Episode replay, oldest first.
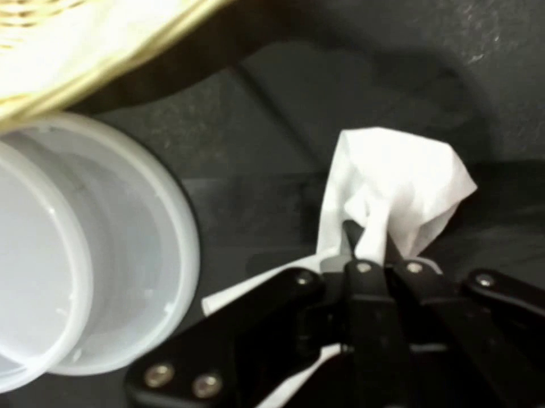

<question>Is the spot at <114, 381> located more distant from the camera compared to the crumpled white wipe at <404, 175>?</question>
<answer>Yes</answer>
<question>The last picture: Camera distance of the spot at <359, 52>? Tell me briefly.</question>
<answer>Estimated at 15.6 centimeters.</answer>
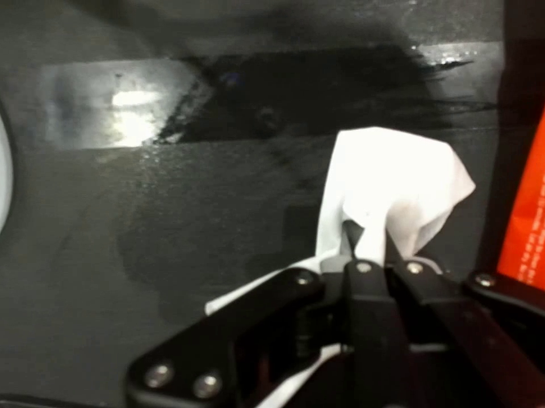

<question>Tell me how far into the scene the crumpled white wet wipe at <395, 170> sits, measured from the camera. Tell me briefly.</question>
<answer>The crumpled white wet wipe at <395, 170> sits about 14.6 centimeters away.</answer>
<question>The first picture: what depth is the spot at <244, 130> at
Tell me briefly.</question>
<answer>About 16.9 centimeters.</answer>
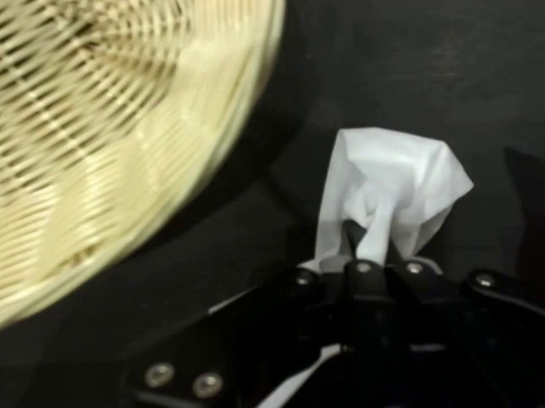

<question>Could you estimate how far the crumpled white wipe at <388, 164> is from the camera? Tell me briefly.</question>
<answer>14.8 centimeters from the camera.</answer>
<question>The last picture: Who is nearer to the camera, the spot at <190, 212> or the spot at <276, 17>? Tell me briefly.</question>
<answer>Pretty sure it's the spot at <276, 17>.</answer>
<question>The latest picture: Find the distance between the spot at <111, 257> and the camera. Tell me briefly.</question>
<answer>About 12.0 centimeters.</answer>
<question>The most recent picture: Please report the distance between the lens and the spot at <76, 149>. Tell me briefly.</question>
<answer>Somewhere near 17.0 centimeters.</answer>
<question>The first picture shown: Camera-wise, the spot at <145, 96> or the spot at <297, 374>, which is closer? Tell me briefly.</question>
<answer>The spot at <297, 374>, I think.</answer>
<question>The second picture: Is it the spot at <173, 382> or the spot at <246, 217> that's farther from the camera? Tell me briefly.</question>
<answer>It would be the spot at <246, 217>.</answer>
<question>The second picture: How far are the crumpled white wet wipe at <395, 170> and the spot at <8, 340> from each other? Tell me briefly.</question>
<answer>The distance is about 18.1 centimeters.</answer>
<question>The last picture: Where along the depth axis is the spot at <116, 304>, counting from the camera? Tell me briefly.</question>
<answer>18.3 centimeters from the camera.</answer>
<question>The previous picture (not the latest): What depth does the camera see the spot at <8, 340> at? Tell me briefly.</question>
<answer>It's roughly 19.0 centimeters from the lens.</answer>
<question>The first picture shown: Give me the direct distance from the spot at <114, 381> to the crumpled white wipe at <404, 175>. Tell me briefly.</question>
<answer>Close to 16.5 centimeters.</answer>
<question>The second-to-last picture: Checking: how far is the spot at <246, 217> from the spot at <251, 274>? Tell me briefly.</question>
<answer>Roughly 2.5 centimeters in a straight line.</answer>
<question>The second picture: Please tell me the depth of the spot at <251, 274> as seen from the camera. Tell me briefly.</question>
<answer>17.6 centimeters.</answer>
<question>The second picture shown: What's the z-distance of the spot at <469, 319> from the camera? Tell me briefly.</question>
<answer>It's 9.3 centimeters away.</answer>
